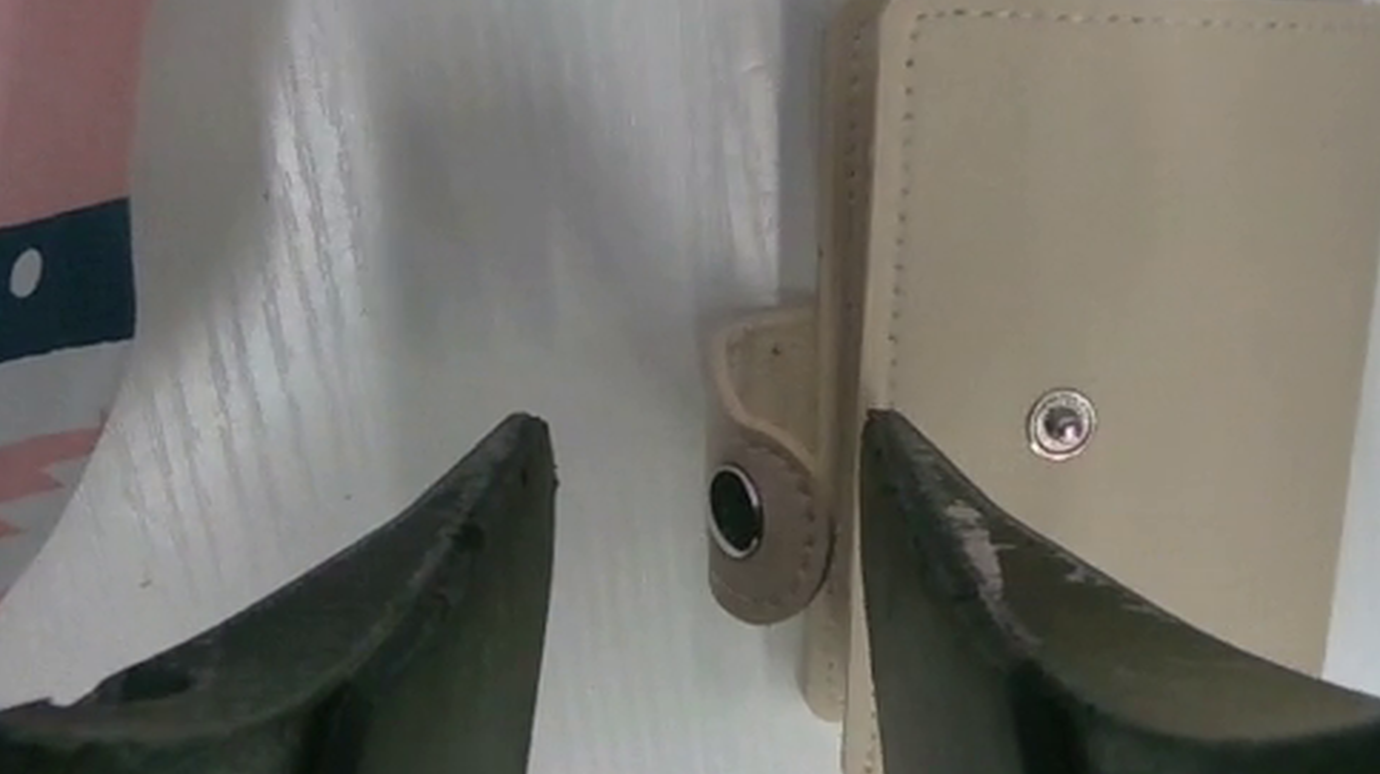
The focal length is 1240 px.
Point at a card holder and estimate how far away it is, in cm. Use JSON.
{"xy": [1098, 155], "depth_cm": 14.7}
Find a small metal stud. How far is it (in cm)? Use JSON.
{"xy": [1067, 412], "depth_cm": 15.3}
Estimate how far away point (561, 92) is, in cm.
15.5
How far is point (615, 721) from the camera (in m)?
0.176
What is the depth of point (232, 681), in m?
0.074
